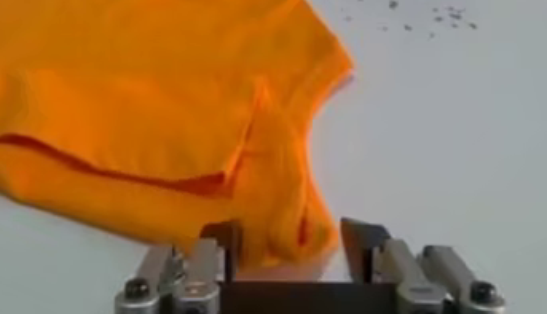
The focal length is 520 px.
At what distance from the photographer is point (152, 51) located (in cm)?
34.3

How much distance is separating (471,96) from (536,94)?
52mm

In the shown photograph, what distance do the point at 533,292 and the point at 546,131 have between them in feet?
0.44

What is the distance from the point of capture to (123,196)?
245mm

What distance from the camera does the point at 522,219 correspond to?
10.56 inches

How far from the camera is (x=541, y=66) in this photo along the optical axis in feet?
1.30

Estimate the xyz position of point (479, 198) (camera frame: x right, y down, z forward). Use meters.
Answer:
(0.107, 0.021, 0.276)

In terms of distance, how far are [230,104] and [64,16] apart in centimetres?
15.6

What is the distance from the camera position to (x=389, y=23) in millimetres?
423

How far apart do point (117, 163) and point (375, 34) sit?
0.24 m

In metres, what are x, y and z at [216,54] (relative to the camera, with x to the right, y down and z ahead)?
(-0.039, -0.070, 0.351)

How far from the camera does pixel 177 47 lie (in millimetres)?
352

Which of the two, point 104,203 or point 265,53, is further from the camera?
point 265,53

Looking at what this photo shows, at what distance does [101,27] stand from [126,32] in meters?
0.02

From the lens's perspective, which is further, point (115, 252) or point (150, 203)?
point (150, 203)

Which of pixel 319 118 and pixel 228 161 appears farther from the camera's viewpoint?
pixel 319 118

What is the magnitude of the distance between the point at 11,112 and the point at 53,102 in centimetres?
2.2

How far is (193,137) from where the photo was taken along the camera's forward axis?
280 mm

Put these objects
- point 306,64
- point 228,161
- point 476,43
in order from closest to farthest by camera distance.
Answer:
point 228,161, point 306,64, point 476,43

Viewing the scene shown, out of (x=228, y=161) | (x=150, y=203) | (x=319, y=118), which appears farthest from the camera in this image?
(x=319, y=118)

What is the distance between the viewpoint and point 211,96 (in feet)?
1.01

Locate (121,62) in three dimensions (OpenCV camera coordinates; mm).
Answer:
(-97, -60, 328)

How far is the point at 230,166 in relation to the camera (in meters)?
0.27
